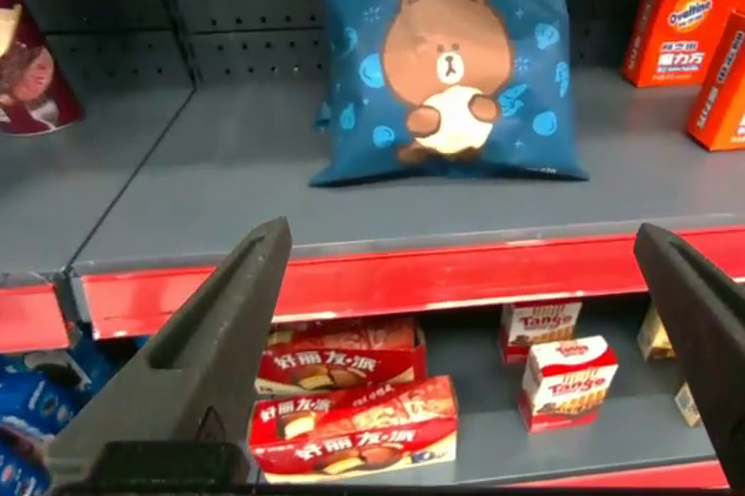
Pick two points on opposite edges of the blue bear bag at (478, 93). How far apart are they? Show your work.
Actual span ≈ 17.7 cm
Endpoints: (327, 93), (571, 93)
Span in pixels = 571 - 327 = 244 px
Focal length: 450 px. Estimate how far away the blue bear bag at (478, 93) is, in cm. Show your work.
Distance = focal length * actual span / span in pixels = 450 * 17.7 / 244 = 32.6 cm
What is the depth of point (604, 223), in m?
0.309
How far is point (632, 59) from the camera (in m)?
0.491
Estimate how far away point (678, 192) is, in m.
0.336
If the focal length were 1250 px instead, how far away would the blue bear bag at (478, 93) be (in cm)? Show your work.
Distance = focal length * actual span / span in pixels = 1250 * 17.7 / 244 = 90.7 cm
